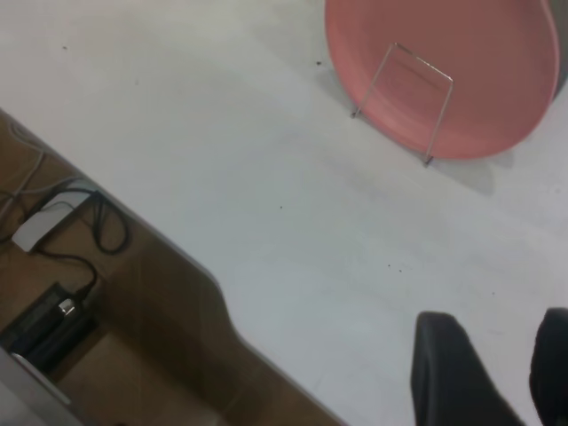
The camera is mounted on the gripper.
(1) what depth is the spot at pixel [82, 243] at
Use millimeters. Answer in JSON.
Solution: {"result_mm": 1317}
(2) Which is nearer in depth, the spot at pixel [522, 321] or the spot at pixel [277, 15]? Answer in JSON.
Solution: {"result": "spot at pixel [522, 321]"}
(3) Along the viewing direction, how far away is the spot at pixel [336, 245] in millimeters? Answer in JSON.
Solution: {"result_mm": 455}
